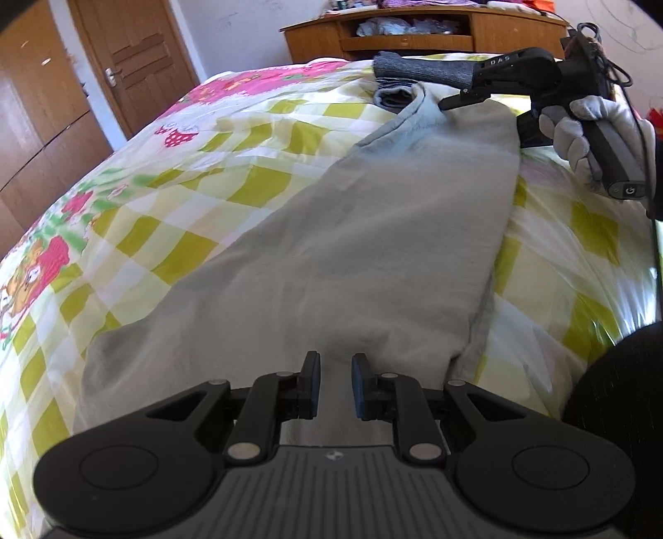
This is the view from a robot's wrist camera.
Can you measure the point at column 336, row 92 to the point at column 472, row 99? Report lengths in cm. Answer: ~28.8 cm
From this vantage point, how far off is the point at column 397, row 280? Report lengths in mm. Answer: ~198 mm
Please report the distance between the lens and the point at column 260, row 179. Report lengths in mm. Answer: ~318 mm
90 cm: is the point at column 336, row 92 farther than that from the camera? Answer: nope
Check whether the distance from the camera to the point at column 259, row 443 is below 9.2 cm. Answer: yep
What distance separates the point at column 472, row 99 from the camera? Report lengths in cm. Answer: ~25.5 cm
